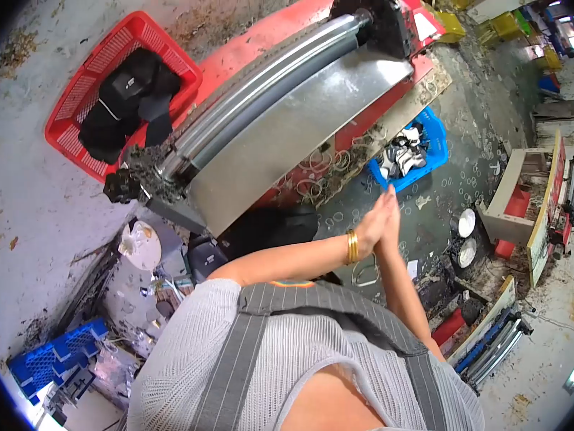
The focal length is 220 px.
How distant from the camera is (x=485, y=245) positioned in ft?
4.84

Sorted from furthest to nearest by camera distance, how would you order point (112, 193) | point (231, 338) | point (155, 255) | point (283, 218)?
point (155, 255)
point (283, 218)
point (112, 193)
point (231, 338)

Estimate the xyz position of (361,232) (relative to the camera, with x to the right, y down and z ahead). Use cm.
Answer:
(11.7, 2.7, 33.5)

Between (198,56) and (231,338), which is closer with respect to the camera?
(231,338)

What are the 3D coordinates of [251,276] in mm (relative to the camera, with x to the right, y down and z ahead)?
(-48, 82, 288)

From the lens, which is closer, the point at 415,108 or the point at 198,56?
the point at 415,108

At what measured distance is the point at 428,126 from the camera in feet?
3.64

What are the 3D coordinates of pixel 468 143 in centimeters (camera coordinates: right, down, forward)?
(155.0, -60.9, 132.7)

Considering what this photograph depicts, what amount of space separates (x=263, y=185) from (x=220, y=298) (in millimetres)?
196

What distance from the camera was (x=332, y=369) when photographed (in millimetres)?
161

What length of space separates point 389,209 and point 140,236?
3.645 feet

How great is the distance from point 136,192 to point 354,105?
14.13 inches

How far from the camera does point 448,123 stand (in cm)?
127.2

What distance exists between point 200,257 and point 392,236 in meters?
0.44

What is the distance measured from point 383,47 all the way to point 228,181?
408 mm

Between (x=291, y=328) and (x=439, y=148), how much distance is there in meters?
1.38

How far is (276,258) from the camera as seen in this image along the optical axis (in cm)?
30.8

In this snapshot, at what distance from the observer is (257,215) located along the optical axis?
0.52 m

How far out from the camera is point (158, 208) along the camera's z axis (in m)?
0.27

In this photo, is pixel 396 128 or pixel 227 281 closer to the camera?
pixel 227 281

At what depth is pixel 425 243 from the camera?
4.722 ft

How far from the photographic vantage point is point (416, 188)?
1.32m

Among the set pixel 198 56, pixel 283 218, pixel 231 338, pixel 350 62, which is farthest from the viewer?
pixel 198 56
